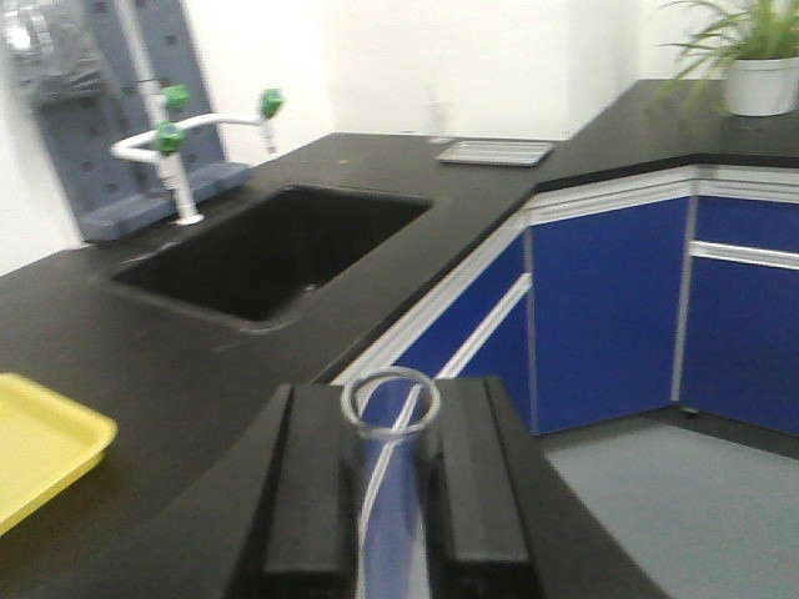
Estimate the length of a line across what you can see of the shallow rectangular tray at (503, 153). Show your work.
Physical span ≈ 24.4 cm
Edges: (442, 153), (548, 153)
Span in the image = 548 - 442 = 106 px
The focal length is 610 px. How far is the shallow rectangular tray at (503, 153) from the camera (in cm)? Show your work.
Distance from the camera = focal length × physical span / span in the image = 610 × 24.4 / 106 = 140.4 cm
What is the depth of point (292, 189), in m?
1.400
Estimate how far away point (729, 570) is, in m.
1.278
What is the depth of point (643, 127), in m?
1.459
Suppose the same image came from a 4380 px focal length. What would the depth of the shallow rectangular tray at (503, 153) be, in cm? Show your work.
Distance from the camera = focal length × physical span / span in the image = 4380 × 24.4 / 106 = 1008.2 cm
